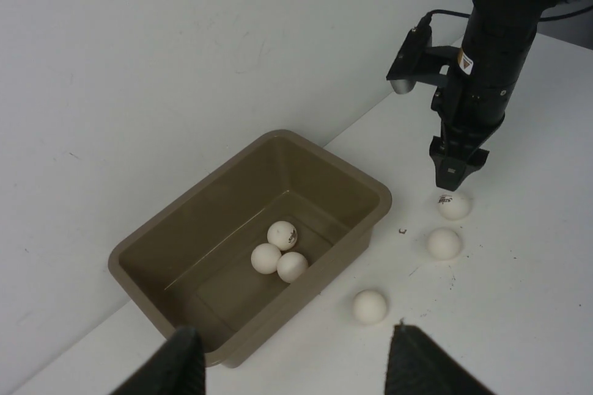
- gripper opening for the plain off-white ball located at (368, 310): 0.04 m.
- the table tennis ball located at (444, 245) span across: 0.04 m.
